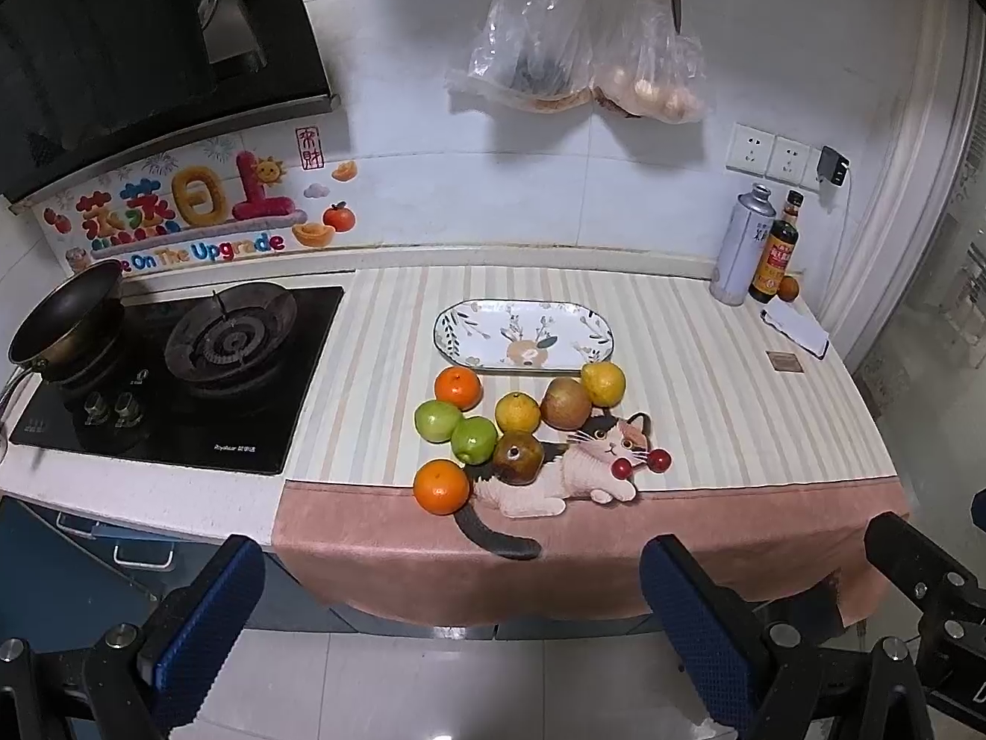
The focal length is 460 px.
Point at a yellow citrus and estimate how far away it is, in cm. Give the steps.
Position in the image: (516, 412)
Edge pixels: (495, 413), (540, 413)
Span in pixels = 540 - 495 = 45 px
Physical span: about 5.9 cm
Distance from the camera = focal length * physical span / span in pixels = 460 * 5.9 / 45 = 60.3 cm
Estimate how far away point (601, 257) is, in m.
0.822
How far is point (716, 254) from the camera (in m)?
0.788
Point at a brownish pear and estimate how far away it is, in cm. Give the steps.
Position in the image: (565, 402)
Edge pixels: (555, 428), (578, 382)
Span in pixels = sqrt((578 - 555)^2 + (428 - 382)^2) = 51 px
Physical span: about 6.8 cm
Distance from the camera = focal length * physical span / span in pixels = 460 * 6.8 / 51 = 61.3 cm
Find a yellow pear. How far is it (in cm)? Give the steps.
Position in the image: (602, 384)
Edge pixels: (597, 362), (612, 407)
Span in pixels = sqrt((612 - 597)^2 + (407 - 362)^2) = 47 px
Physical span: about 6.5 cm
Distance from the camera = focal length * physical span / span in pixels = 460 * 6.5 / 47 = 63.6 cm
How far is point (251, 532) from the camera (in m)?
0.526
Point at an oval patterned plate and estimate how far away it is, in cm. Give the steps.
Position in the image: (524, 335)
Edge pixels: (431, 335), (614, 336)
Span in pixels = sqrt((614 - 431)^2 + (336 - 335)^2) = 183 px
Physical span: about 28.8 cm
Distance from the camera = focal length * physical span / span in pixels = 460 * 28.8 / 183 = 72.4 cm
